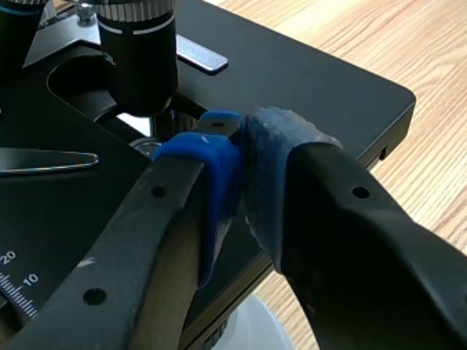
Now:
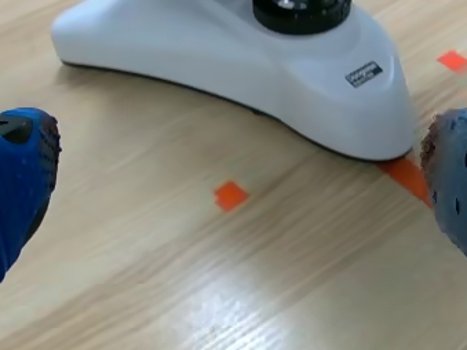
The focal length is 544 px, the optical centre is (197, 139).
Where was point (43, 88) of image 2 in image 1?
out of view
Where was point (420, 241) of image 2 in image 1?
out of view
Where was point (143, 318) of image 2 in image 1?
out of view
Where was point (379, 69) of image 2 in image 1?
out of view
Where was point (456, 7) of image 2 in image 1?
hidden
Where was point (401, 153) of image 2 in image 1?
out of view
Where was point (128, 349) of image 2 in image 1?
out of view
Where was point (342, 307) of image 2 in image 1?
out of view
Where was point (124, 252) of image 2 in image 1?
out of view
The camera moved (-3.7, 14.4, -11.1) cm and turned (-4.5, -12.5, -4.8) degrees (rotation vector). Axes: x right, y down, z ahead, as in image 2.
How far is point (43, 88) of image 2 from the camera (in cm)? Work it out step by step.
In image 1: out of view, so can't triangulate
Estimated depth ≈ 45.6 cm
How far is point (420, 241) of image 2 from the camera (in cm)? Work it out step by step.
In image 1: out of view, so can't triangulate
Estimated depth ≈ 31.3 cm
